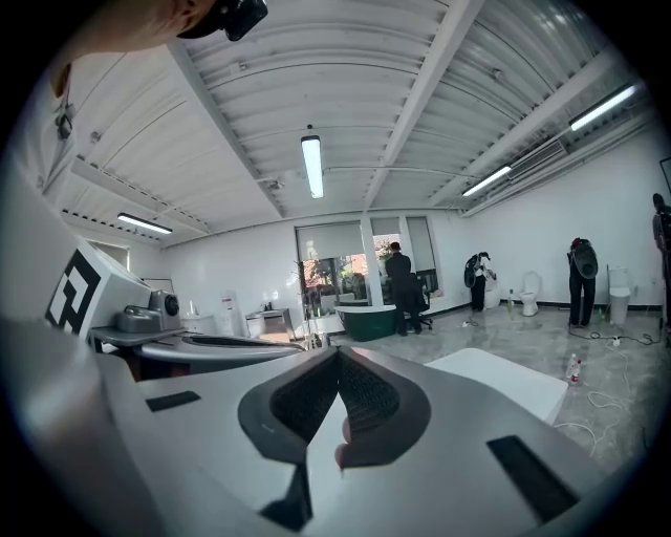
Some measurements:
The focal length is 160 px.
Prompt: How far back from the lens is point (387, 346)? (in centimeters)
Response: 241.7

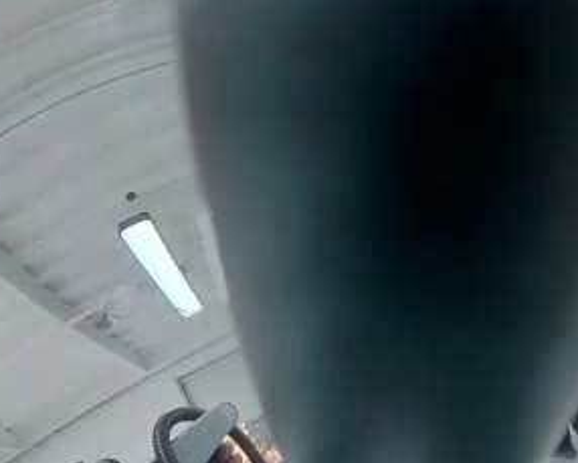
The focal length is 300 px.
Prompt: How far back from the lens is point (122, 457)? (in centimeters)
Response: 273.9

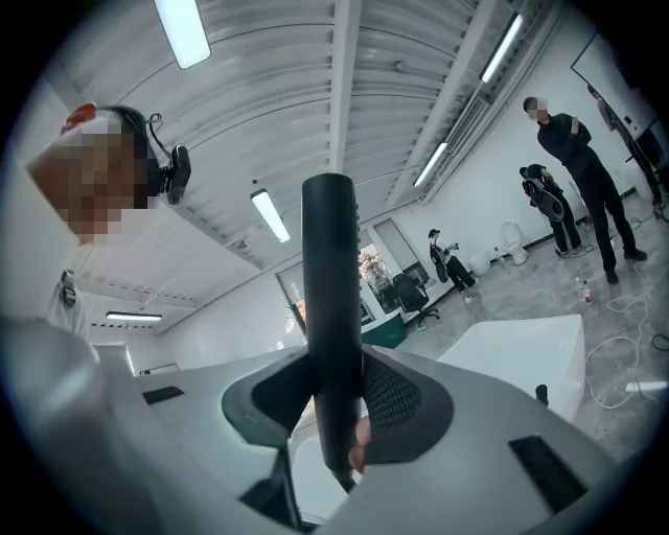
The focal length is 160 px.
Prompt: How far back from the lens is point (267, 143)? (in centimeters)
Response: 125.6

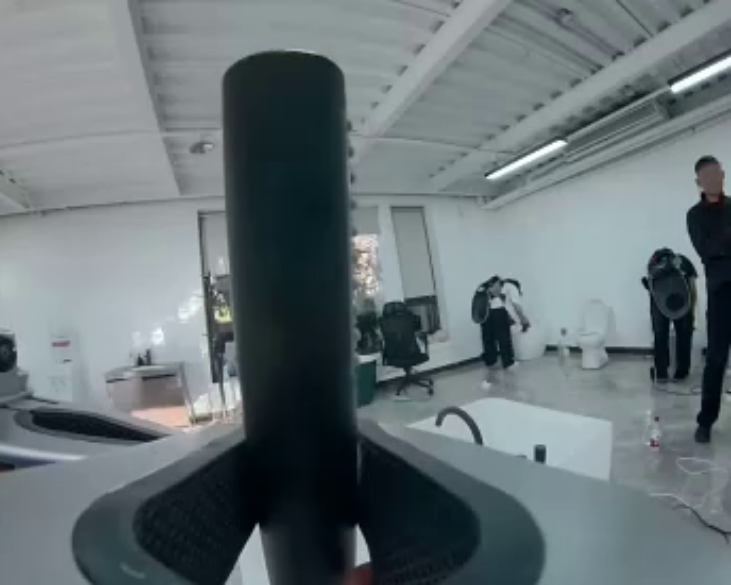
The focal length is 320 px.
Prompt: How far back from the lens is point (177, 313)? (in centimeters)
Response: 329.2

